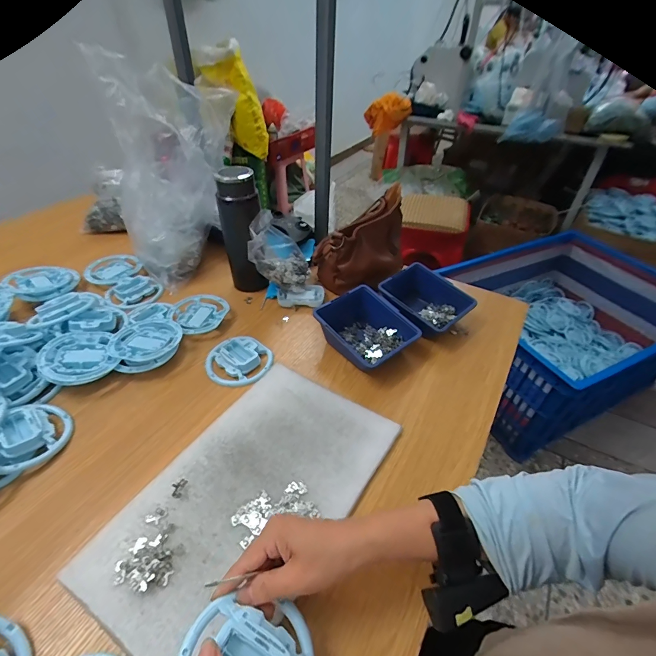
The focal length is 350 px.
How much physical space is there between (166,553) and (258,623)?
132 millimetres

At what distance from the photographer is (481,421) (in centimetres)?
49.4

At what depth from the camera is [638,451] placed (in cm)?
120.0

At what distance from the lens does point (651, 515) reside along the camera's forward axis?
23.1 centimetres

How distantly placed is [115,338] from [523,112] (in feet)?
5.20

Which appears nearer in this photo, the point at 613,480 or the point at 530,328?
the point at 613,480

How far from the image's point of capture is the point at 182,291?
70.7cm

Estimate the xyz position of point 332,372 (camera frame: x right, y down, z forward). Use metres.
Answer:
(0.007, 0.070, 0.560)

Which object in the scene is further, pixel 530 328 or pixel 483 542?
pixel 530 328

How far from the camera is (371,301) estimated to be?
2.016 ft

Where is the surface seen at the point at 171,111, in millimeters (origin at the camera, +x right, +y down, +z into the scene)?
(-275, -381, 623)

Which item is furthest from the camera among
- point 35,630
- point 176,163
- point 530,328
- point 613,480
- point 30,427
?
point 530,328

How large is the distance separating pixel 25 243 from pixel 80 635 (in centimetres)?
83.0

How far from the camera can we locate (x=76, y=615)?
0.33 meters

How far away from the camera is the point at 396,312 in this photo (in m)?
0.59

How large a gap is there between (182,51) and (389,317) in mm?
668

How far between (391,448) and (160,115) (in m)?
0.65

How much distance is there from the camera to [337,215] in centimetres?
224.5

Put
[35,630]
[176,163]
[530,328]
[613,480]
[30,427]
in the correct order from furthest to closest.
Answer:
[530,328], [176,163], [30,427], [35,630], [613,480]

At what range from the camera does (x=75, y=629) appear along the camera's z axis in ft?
1.06

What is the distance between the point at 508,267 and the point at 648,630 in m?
1.36

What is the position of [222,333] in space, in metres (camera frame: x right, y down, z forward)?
(-0.183, 0.009, 0.615)

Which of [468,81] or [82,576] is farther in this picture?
[468,81]
